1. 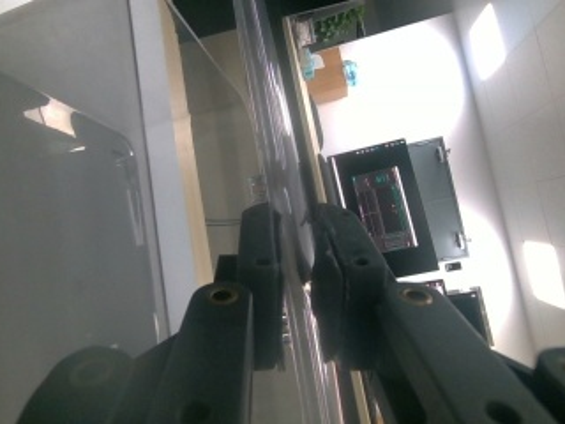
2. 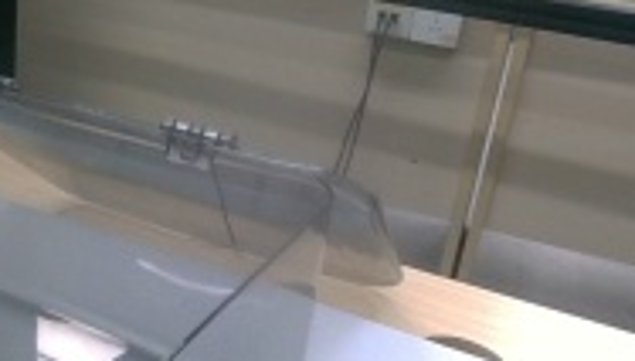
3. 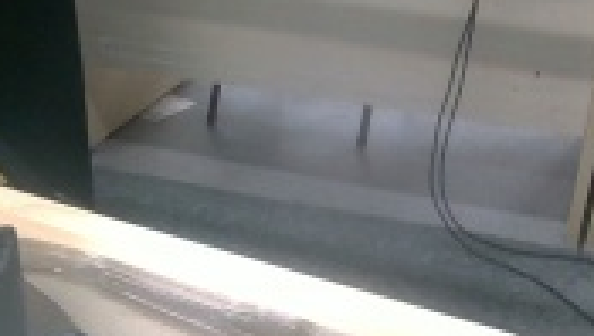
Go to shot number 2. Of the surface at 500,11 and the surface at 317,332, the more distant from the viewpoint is the surface at 500,11.
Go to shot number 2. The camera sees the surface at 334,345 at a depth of 1 foot.
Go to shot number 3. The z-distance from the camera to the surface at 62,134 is 4 feet.
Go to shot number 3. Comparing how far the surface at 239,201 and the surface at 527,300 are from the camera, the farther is the surface at 239,201.
